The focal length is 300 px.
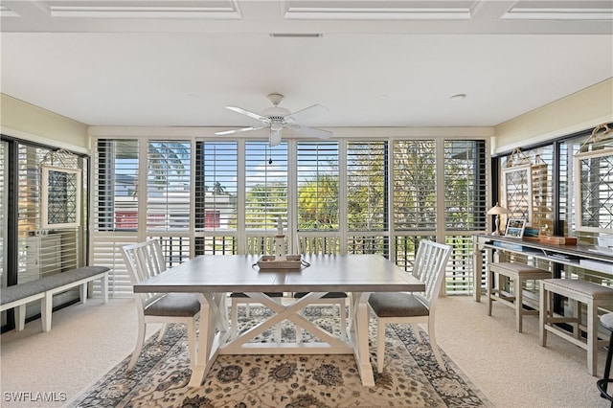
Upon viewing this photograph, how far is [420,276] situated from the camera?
2982 mm

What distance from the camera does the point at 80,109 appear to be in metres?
3.48

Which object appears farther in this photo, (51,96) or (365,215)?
(365,215)

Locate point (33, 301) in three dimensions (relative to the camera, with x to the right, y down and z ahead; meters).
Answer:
(-2.93, 1.04, 3.19)

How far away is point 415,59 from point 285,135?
2250mm

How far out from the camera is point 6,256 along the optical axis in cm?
318

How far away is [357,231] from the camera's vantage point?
430 centimetres

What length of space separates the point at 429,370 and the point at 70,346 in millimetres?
3219

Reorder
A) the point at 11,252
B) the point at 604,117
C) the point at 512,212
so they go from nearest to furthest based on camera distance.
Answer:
the point at 604,117
the point at 11,252
the point at 512,212

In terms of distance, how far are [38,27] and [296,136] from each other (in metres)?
2.93

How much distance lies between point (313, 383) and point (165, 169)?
3441 millimetres

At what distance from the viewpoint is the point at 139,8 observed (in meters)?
1.49

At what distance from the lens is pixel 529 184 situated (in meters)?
3.60

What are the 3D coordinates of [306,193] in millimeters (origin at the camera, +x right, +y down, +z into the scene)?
(-7, -144, 4266)

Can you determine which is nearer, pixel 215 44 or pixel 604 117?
pixel 215 44

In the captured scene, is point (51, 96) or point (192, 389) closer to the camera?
point (192, 389)

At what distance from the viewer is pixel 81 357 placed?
2.58 metres

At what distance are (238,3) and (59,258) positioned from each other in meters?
4.04

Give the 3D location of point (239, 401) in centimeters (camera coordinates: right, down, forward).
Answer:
(-45, 134, 201)

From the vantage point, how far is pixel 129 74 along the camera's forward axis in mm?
2531

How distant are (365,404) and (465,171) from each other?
3.50m

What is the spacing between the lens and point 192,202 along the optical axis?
4.25 m

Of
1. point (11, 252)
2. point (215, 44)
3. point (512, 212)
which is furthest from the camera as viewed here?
point (512, 212)
